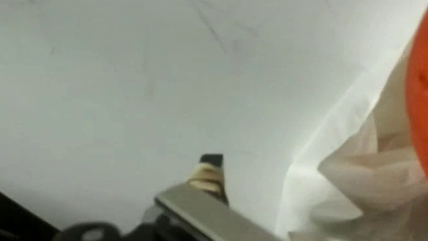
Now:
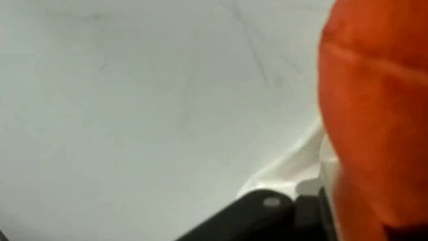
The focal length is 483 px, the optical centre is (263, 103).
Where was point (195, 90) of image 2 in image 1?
[154, 62]
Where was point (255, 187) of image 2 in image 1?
[236, 144]
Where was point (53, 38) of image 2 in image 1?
out of view
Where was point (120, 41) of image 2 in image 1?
[61, 22]
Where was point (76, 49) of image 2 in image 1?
[19, 33]
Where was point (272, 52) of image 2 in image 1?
[225, 19]
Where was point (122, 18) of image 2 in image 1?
out of view
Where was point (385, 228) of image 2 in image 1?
on the gripper
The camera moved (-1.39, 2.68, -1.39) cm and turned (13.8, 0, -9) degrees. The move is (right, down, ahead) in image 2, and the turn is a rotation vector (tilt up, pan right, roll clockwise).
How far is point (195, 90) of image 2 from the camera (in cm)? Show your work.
In image 1: (154, 62)
Lens distortion: small
Corrected for the turn = (154, 62) rotated by (-13.8, 0, 9) degrees = (152, 162)
Parallax in y = 162 − 90 = 72 px
Pixels from centre = 162 − 103 = 59 px
Depth = (focal length × move down − pixels from centre × move ahead) / parallax = (483 × 2.68 − 59 × (-1.39)) / 72 = (1294.44 − (-82.01)) / 72 = 1376.45 / 72 = 19.1 cm
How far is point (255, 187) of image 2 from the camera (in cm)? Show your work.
In image 1: (236, 144)
Lens distortion: small
Corrected for the turn = (236, 144) rotated by (-13.8, 0, 9) degrees = (219, 260)
Parallax in y = 260 − 187 = 73 px
Pixels from centre = 260 − 103 = 157 px
Depth = (focal length × move down − pixels from centre × move ahead) / parallax = (483 × 2.68 − 157 × (-1.39)) / 73 = (1294.44 − (-218.23)) / 73 = 1512.67 / 73 = 20.7 cm
